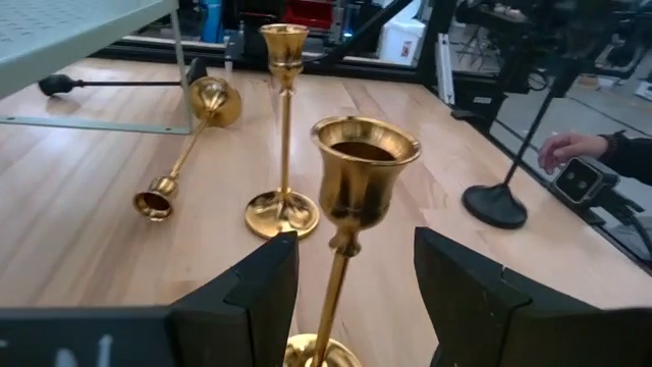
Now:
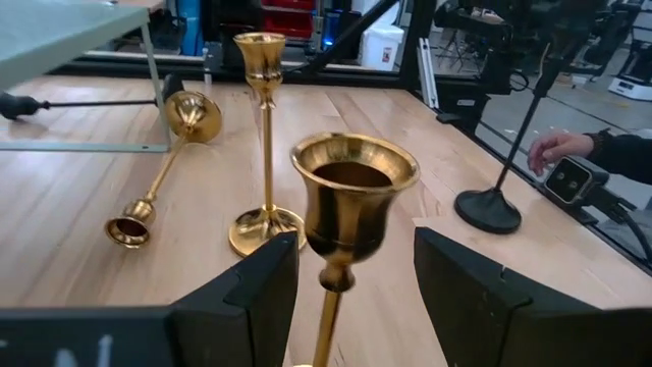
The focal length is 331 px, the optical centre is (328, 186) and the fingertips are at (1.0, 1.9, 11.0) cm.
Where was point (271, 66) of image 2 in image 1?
[292, 55]
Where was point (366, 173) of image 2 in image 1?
[374, 151]
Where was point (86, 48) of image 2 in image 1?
[121, 34]
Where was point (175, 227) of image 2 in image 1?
[196, 204]
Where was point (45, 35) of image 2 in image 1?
[86, 21]
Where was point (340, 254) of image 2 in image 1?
[349, 220]
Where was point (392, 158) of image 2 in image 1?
[398, 140]
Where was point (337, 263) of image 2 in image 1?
[346, 229]
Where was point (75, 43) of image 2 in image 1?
[113, 29]
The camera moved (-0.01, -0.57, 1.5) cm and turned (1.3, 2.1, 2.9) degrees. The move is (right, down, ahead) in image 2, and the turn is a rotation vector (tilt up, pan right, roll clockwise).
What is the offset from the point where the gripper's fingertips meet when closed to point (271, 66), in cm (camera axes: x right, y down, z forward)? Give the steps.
Match in image 1: (292, 55)
Lens distortion: small
Without the rotation = (292, 55) rotated by (-1.3, -2.1, -2.9) degrees = (274, 65)
Disparity in x = 274 - 271 = 3 px, too small to triangulate
Depth ~ 20.2 cm
Right of the camera = (x - centre x) * depth / focal length = (271 - 328) * 20.2 / 331 = -3.5 cm
Down from the camera = (y - centre y) * depth / focal length = (66 - 186) * 20.2 / 331 = -7.3 cm
From the fingertips = (right, down, depth) - fingertips = (-3.5, -7.3, 20.2) - (1.0, 1.9, 11.0) = (-4.5, -9.2, 9.2) cm
Would closing now pinch that exact spot? no
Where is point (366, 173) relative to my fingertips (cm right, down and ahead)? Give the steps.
Match in image 1: (374, 151)
Lens distortion: small
Without the rotation = (374, 151) rotated by (-1.3, -2.1, -2.9) degrees = (360, 157)
Disparity in y = 157 - 173 = -16 px
Pixels from centre = 157 - 186 = -29 px
Depth = (focal length * move down - pixels from centre * move ahead) / disparity = (331 * (-0.57) - (-29) * 1.5) / (-16) = (-188.67 - (-43.5)) / (-16) = -145.17 / (-16) = 9.1 cm
Right of the camera = (x - centre x) * depth / focal length = (366 - 328) * 9.1 / 331 = 1.0 cm
Down from the camera = (y - centre y) * depth / focal length = (173 - 186) * 9.1 / 331 = -0.4 cm
From the fingertips = (right, down, depth) - fingertips = (1.0, -0.4, 9.1) - (1.0, 1.9, 11.0) = (0.0, -2.3, -1.9) cm
Would closing now pinch that exact spot? no
